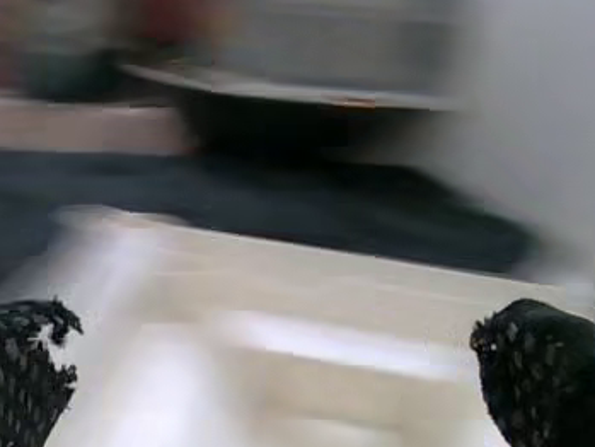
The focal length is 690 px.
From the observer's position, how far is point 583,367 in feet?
0.270

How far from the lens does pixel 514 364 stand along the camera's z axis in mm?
95

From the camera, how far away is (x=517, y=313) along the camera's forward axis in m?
0.099

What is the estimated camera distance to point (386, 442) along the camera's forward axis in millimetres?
348
